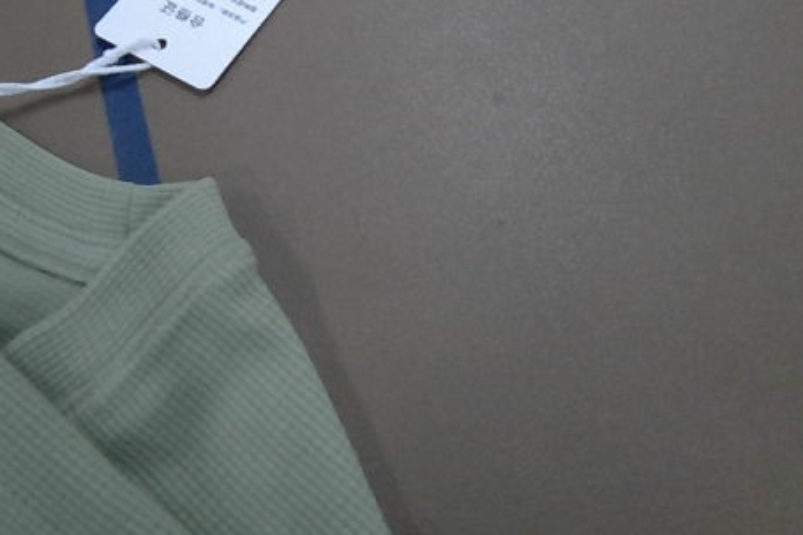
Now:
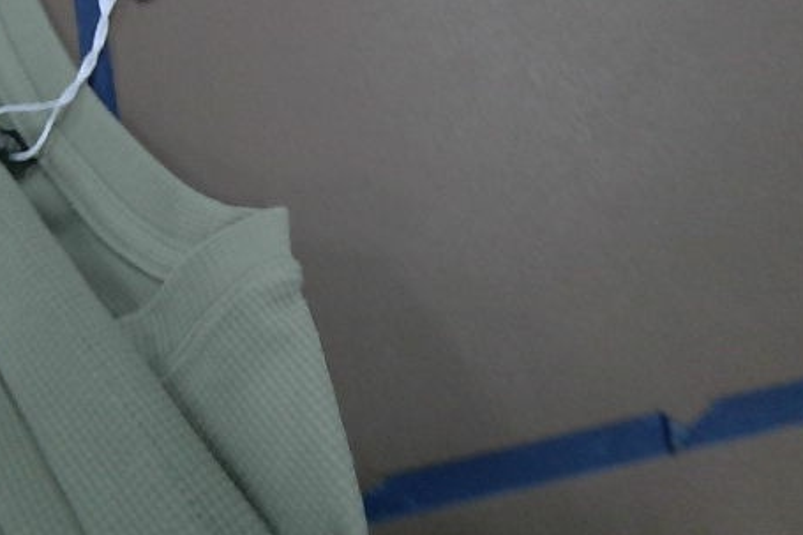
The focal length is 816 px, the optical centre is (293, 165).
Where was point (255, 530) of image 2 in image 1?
out of view
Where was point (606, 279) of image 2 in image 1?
out of view
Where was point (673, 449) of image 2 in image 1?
out of view
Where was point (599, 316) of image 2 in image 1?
out of view
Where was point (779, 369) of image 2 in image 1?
out of view
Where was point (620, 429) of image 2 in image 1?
out of view
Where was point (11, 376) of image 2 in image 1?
out of view
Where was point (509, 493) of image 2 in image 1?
out of view
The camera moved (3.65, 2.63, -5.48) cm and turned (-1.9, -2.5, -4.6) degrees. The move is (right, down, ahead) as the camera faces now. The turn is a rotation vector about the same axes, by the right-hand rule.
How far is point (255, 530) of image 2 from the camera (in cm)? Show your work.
Same point in image 1: out of view, so can't triangulate
Depth ≈ 16.6 cm
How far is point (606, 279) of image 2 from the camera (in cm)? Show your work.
Same point in image 1: out of view, so can't triangulate
Depth ≈ 20.7 cm
